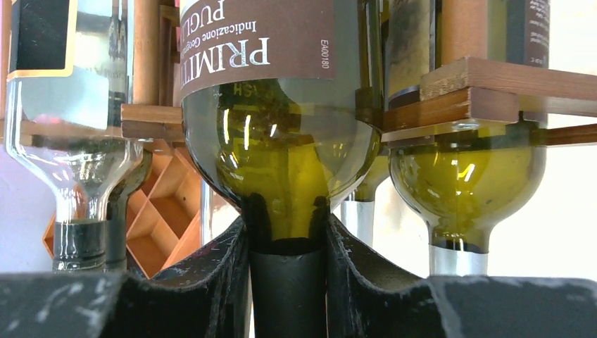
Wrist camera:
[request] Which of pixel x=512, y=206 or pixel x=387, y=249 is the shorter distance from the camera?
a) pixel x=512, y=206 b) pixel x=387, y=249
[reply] a
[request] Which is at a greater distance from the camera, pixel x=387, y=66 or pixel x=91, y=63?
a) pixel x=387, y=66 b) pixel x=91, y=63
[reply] b
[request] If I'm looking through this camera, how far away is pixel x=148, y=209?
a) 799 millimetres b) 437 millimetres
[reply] b
